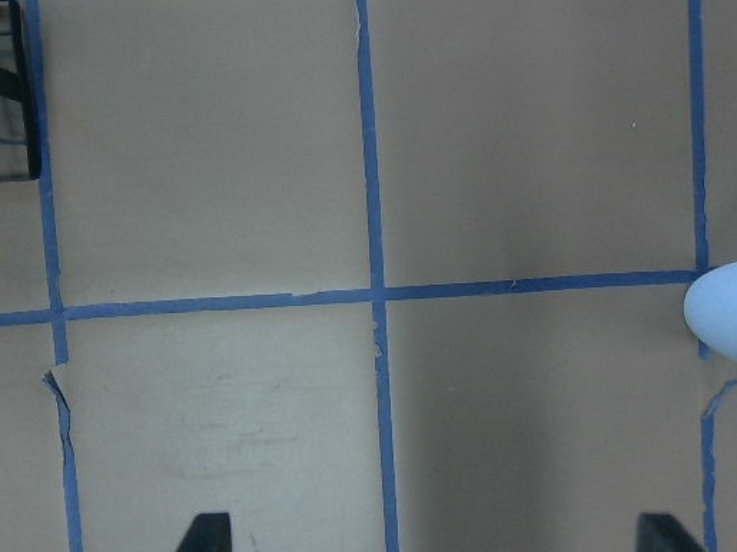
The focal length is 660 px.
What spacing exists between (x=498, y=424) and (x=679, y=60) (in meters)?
0.297

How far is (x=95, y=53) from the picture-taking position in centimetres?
49.2

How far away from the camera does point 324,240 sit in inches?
19.37

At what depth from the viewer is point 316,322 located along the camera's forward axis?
0.494 metres

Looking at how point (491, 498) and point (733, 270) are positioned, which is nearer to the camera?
point (733, 270)

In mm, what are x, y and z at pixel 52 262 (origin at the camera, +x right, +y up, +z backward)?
(-235, 10, -497)

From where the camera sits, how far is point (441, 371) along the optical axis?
49.3cm

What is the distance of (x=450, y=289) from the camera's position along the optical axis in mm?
491

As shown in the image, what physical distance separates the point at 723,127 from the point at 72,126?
47.7 centimetres

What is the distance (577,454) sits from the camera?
492 millimetres

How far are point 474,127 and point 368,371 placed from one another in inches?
7.70

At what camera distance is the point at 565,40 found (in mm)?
484

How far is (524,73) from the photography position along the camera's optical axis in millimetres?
486

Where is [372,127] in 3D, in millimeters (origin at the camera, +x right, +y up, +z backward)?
(3, 108, -489)

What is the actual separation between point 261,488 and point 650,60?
0.427 metres

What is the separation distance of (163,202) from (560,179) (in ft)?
0.959

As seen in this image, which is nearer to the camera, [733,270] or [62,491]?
[733,270]

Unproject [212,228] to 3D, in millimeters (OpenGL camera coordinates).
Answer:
(-115, 35, -494)

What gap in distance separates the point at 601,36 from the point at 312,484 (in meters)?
0.393

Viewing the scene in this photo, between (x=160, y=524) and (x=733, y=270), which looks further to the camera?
(x=160, y=524)

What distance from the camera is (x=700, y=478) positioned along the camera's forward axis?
0.491 metres
